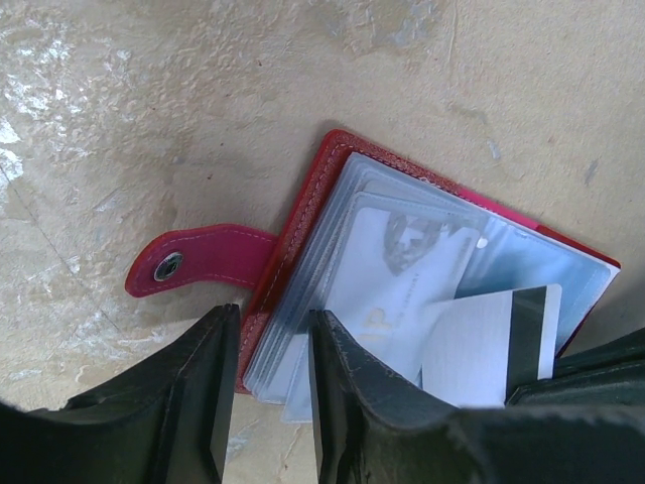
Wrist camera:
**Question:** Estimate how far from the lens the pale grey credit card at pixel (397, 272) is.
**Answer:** approximately 0.155 m

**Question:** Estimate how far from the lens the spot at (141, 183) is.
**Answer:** approximately 0.128 m

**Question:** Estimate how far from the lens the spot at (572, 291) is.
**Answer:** approximately 0.194 m

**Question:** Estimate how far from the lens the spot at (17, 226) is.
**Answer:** approximately 0.120 m

